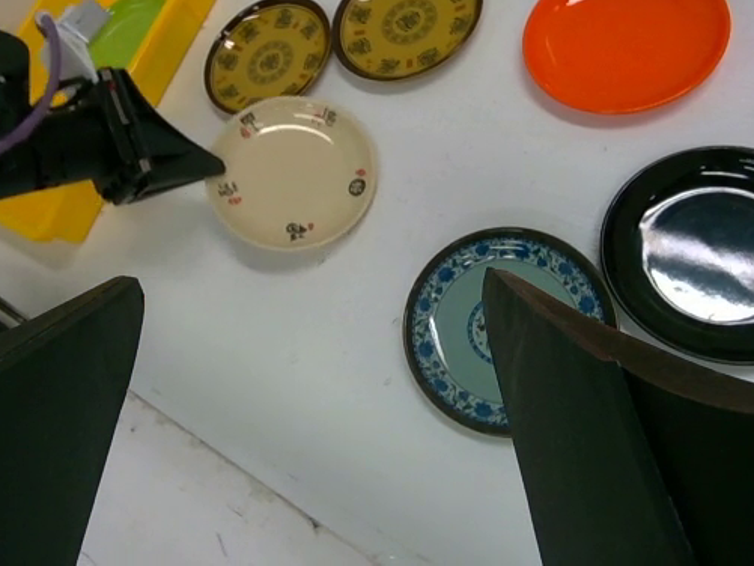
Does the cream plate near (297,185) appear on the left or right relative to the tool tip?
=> Left
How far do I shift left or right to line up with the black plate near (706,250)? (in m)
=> 0.261 meters to the right
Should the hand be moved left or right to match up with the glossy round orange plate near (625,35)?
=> Right
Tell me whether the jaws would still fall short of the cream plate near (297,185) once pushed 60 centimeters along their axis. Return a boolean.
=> False
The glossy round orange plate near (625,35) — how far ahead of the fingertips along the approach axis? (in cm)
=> 33.8 centimeters
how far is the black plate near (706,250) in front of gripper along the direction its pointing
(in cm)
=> 15.4 centimeters
